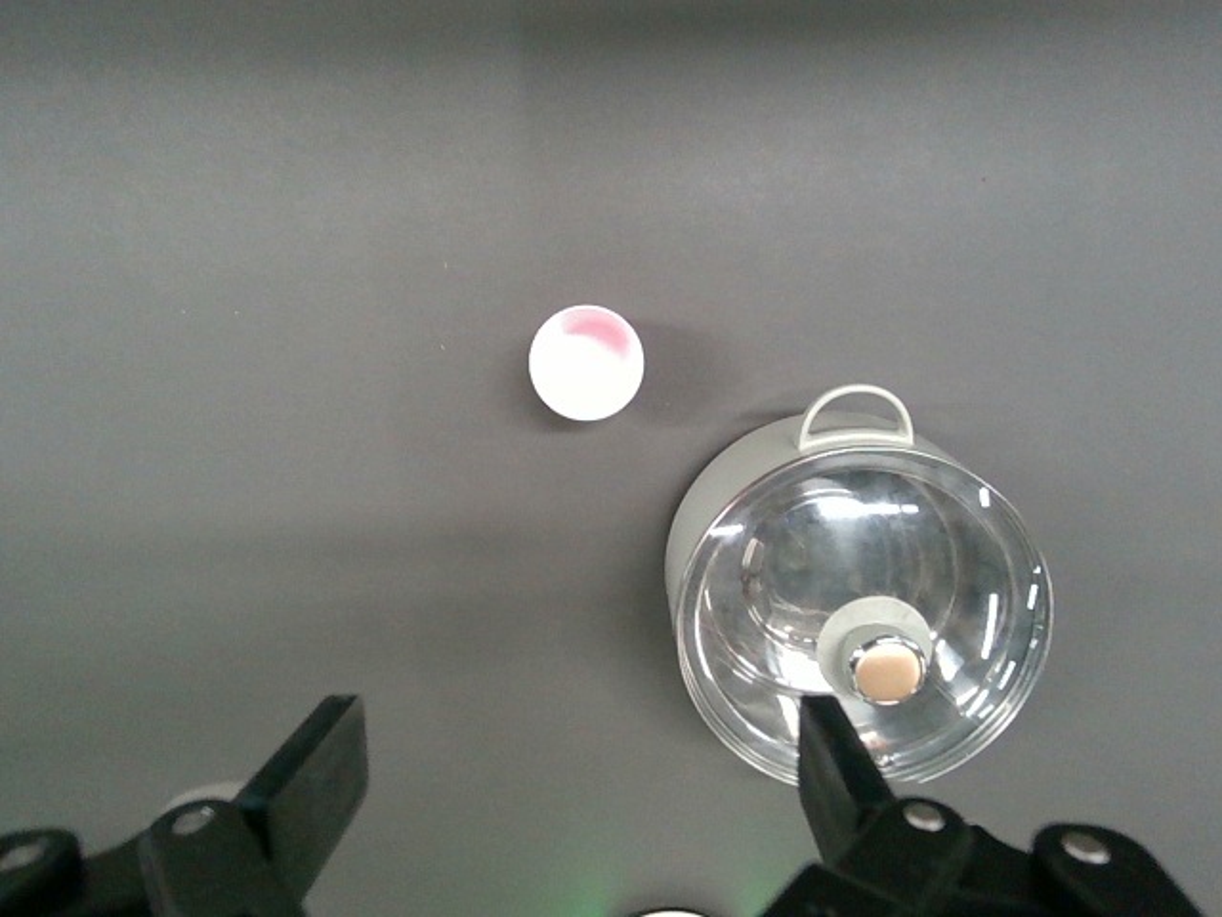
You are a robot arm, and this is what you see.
**Question:** Determine the physical width of the cup seen at (587, 362).
**Answer:** 0.079 meters

**Question:** Figure out whether the cup seen at (587, 362) or the pot seen at (860, 619) is nearer the camera.
**Answer:** the pot

